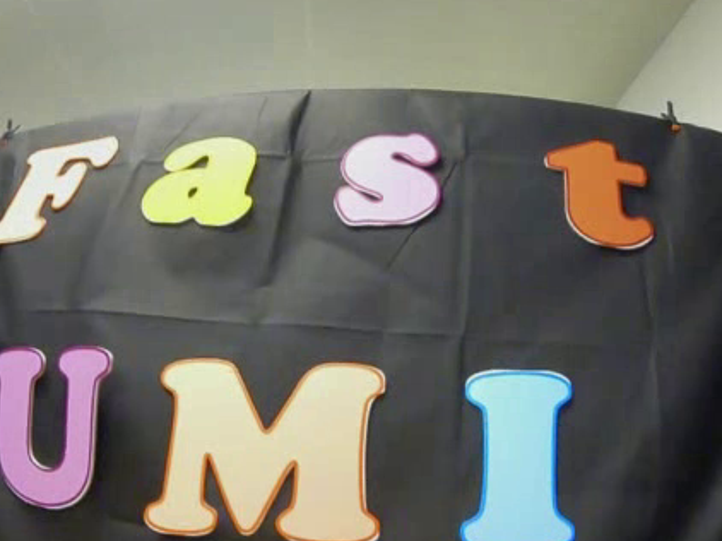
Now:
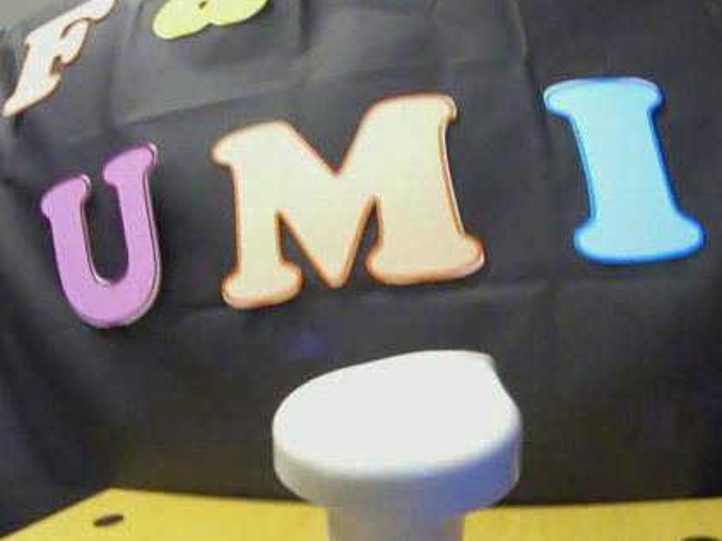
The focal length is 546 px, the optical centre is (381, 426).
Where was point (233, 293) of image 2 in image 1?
[153, 518]
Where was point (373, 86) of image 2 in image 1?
[319, 341]
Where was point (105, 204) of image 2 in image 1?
[54, 389]
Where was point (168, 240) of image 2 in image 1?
[105, 448]
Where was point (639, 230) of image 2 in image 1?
[518, 527]
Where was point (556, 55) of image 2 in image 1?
[488, 337]
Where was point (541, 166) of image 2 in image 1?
[448, 453]
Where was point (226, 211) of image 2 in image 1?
[162, 438]
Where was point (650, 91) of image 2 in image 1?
[563, 386]
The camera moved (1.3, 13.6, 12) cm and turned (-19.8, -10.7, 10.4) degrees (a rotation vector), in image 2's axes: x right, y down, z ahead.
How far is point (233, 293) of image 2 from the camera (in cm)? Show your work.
Same point in image 1: (153, 518)
Lens distortion: too large to triangulate
Depth by eye ~ 76.2 cm
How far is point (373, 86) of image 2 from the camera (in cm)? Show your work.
Same point in image 1: (319, 341)
Lens distortion: too large to triangulate
Depth by eye ~ 65.5 cm
